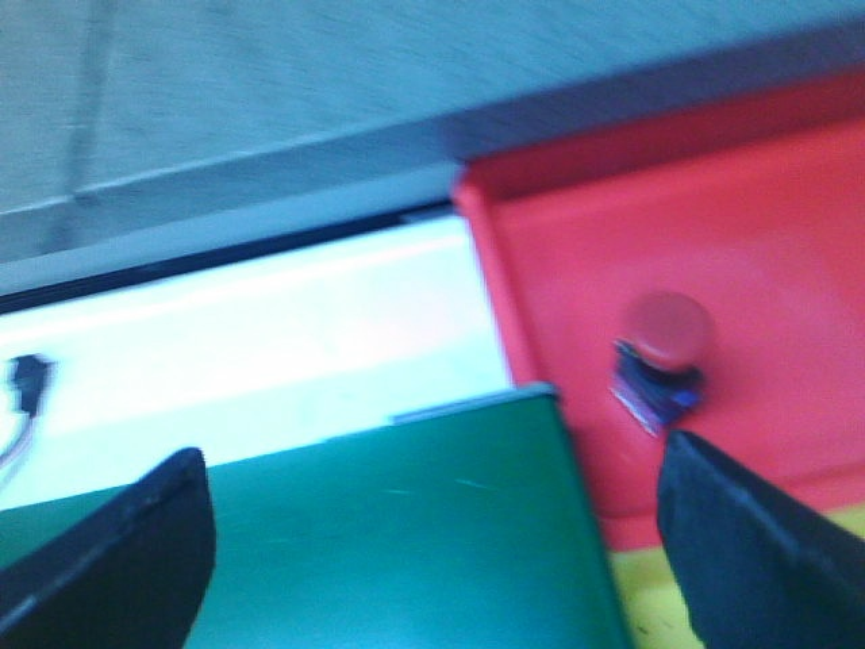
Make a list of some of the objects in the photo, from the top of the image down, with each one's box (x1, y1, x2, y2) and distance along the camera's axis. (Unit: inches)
1. red tray: [454, 72, 865, 550]; 16.6 in
2. red cylindrical object: [624, 292, 714, 373]; 11.7 in
3. black cable connector: [0, 354, 54, 468]; 16.4 in

